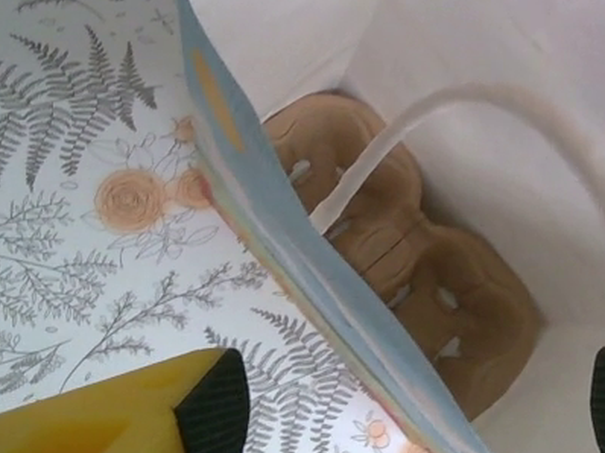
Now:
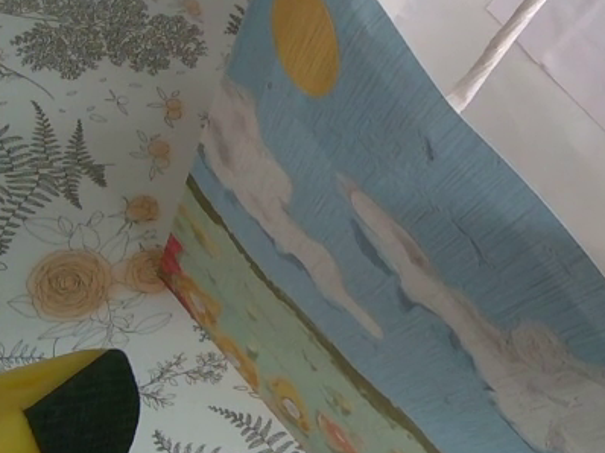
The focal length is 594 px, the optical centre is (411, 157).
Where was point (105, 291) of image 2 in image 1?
[160, 206]
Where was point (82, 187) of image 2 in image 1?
[135, 110]
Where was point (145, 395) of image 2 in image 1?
[197, 298]
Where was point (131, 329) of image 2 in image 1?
[183, 240]
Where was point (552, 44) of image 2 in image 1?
[545, 25]
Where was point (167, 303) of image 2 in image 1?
[214, 218]
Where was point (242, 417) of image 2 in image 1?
[280, 318]
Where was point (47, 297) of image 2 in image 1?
[112, 212]
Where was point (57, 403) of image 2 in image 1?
on the gripper
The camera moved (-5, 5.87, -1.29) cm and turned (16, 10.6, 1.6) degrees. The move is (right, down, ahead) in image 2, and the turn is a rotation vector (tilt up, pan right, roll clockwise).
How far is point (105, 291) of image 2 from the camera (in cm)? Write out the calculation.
In image 1: (160, 206)
Lens distortion: small
Corrected for the turn = (160, 206) rotated by (-16, -10.6, -1.6) degrees = (-3, 408)
Shift in y = 408 - 291 = 117 px
Pixels from centre = 408 - 157 = 251 px
Depth = (focal length · move down - pixels from centre · move ahead) / shift = (594 · 5.87 - 251 · (-1.29)) / 117 = (3486.78 - (-323.79)) / 117 = 3810.57 / 117 = 32.6 cm
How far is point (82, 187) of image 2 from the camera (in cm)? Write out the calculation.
In image 1: (135, 110)
Lens distortion: small
Corrected for the turn = (135, 110) rotated by (-16, -10.6, -1.6) degrees = (-20, 293)
Shift in y = 293 - 187 = 106 px
Pixels from centre = 293 - 157 = 136 px
Depth = (focal length · move down - pixels from centre · move ahead) / shift = (594 · 5.87 - 136 · (-1.29)) / 106 = (3486.78 - (-175.44)) / 106 = 3662.22 / 106 = 34.5 cm
